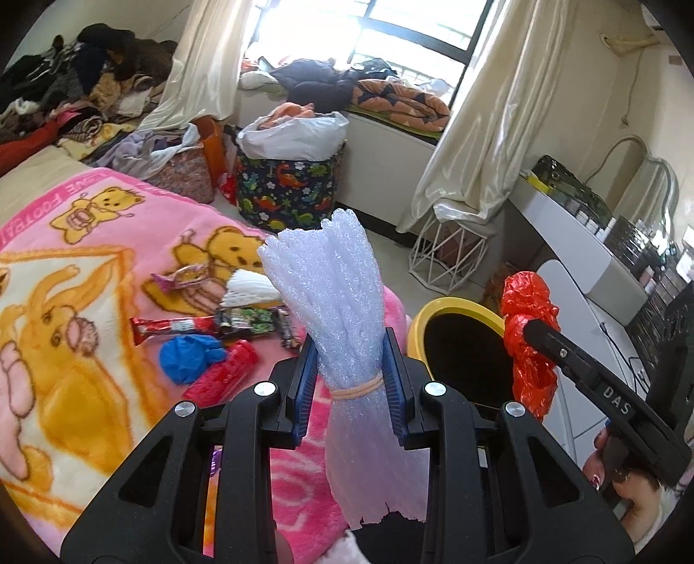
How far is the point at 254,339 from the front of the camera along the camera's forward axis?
0.964 ft

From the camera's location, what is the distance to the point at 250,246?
403 mm

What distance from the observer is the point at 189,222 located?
391 mm

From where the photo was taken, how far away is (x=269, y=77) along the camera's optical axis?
1275mm

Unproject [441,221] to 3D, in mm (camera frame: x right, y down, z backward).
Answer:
(454, -259, -1215)

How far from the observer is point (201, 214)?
1.375 feet

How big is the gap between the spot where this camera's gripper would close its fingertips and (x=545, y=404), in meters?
0.16

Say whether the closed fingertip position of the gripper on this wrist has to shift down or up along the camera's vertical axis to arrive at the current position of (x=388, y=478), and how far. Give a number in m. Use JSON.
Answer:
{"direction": "down", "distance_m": 0.048}

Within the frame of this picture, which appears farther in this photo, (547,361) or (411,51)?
(411,51)

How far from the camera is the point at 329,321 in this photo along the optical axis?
10.9cm

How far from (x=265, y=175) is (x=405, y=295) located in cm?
87.6

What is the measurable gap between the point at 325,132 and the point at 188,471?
1203 millimetres

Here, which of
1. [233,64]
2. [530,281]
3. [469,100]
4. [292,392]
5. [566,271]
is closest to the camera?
[292,392]

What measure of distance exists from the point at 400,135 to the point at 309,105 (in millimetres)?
512

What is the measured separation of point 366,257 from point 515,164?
1374 mm

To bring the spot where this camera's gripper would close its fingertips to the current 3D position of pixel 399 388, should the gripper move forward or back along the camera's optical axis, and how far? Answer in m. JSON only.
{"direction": "back", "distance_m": 0.051}

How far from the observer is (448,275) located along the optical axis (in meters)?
1.49

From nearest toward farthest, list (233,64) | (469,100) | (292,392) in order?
(292,392)
(469,100)
(233,64)

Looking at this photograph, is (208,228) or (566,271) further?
(566,271)

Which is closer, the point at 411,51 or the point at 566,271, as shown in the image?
the point at 566,271

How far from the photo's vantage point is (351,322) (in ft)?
0.36

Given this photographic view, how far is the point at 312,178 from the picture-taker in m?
1.12

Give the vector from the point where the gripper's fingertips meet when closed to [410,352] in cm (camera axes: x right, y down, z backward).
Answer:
(8.3, 6.5, -20.0)

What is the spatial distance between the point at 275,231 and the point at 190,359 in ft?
3.77

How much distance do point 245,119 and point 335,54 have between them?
0.99m

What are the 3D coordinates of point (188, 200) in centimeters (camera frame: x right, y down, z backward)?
(-32.3, -15.3, -46.1)

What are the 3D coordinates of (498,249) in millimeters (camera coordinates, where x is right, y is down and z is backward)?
(915, -157, -1427)
